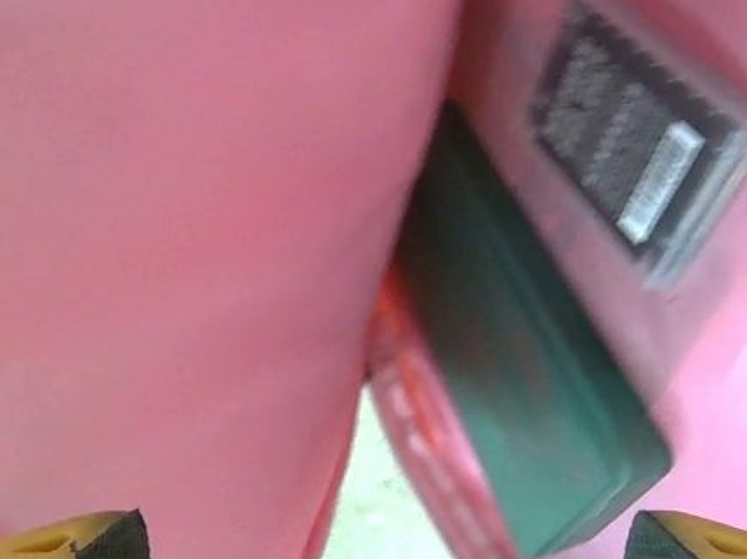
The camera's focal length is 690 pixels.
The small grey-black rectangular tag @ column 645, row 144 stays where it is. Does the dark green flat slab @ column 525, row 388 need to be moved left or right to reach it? right
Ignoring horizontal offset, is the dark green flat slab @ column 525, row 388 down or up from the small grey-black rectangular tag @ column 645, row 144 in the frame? down
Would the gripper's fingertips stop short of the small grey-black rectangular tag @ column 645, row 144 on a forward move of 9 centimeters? yep
